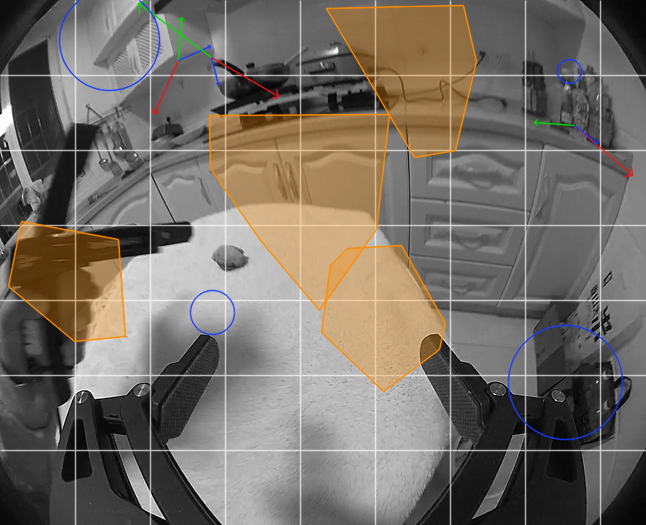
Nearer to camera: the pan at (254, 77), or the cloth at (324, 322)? the cloth
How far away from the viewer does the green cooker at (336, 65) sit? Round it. 55 cm
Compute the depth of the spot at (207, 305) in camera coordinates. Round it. 26 cm
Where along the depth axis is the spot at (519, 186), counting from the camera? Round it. 49 cm
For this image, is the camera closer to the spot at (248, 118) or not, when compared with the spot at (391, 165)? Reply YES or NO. NO
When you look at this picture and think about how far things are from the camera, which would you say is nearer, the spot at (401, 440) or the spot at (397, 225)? the spot at (401, 440)
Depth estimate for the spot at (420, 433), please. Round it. 12 cm
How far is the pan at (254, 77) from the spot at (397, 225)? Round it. 74 cm
